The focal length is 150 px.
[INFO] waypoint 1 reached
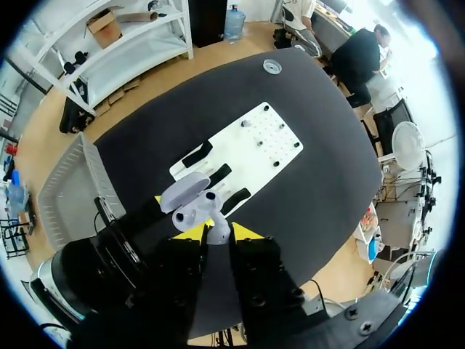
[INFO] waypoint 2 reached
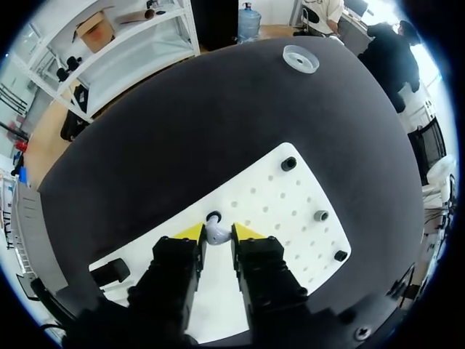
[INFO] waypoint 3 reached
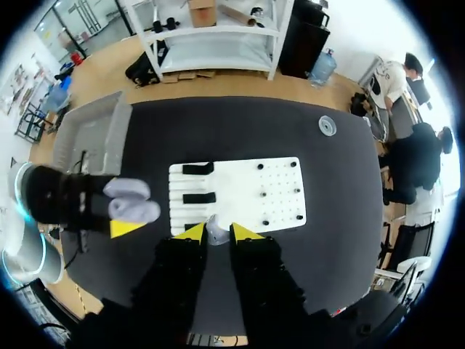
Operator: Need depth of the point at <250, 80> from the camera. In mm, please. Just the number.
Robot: 1302
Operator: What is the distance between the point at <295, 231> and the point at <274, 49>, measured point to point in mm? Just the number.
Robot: 1395
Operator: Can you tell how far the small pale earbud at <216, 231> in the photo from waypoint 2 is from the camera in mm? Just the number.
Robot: 93
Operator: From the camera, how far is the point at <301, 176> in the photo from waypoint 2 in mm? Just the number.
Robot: 135
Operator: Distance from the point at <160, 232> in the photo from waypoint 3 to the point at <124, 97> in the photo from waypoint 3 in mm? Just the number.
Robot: 368
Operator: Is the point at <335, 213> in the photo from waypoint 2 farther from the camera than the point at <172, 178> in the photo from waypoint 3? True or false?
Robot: false
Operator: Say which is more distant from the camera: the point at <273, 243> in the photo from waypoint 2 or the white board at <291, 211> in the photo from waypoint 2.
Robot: white board at <291, 211> in the photo from waypoint 2
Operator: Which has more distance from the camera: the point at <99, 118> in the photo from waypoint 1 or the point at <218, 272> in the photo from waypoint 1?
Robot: point at <99, 118> in the photo from waypoint 1
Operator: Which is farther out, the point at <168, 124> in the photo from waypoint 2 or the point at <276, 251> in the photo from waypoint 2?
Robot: point at <168, 124> in the photo from waypoint 2
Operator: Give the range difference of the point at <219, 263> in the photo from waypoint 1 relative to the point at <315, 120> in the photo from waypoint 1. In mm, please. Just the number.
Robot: -79
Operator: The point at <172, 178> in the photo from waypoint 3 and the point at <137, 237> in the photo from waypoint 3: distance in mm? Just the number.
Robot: 172
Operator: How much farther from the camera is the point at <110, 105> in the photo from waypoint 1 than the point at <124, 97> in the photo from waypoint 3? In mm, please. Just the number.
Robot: 764
